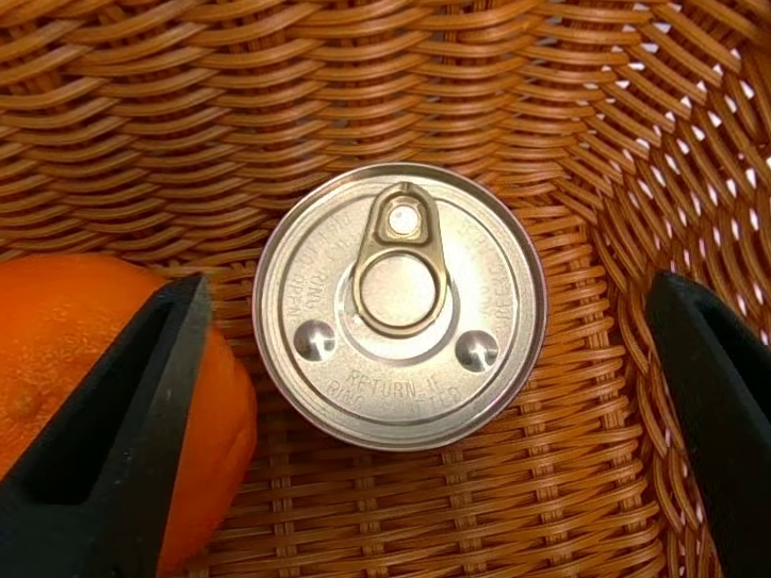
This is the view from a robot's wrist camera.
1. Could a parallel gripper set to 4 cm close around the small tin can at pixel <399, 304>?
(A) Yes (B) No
(B) No
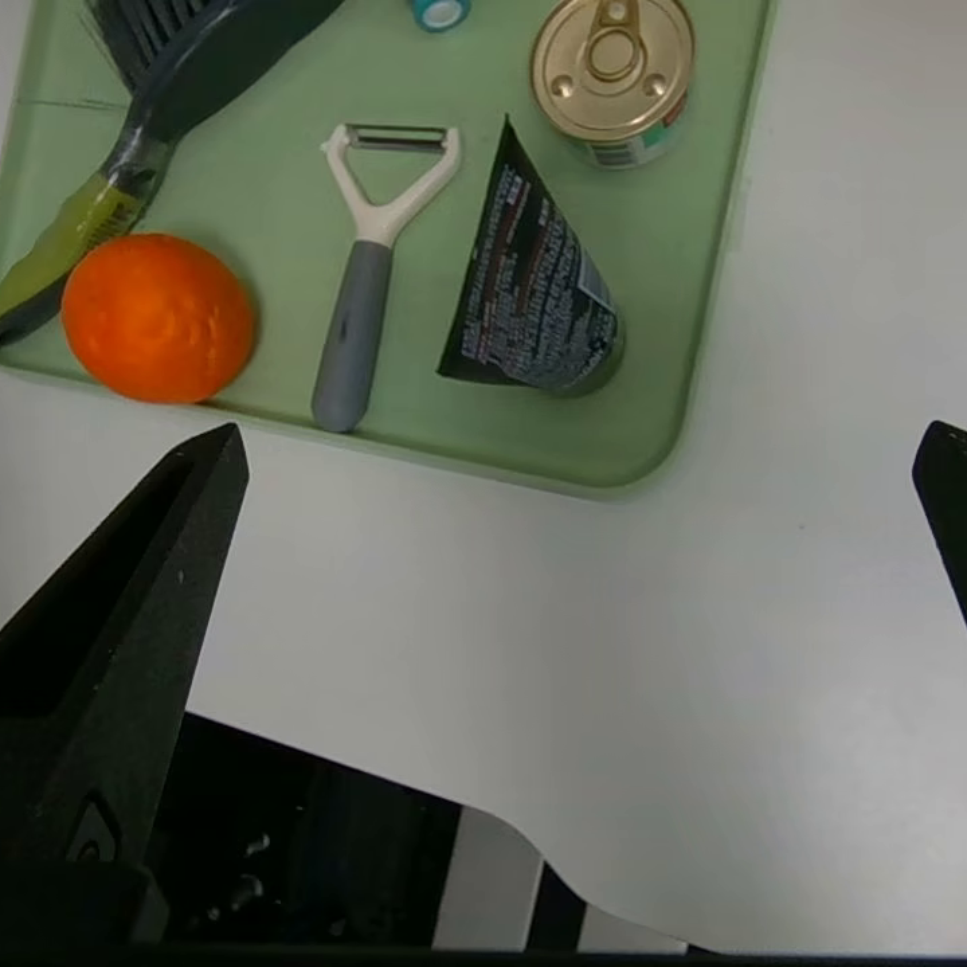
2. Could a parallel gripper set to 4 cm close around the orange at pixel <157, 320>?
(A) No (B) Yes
(A) No
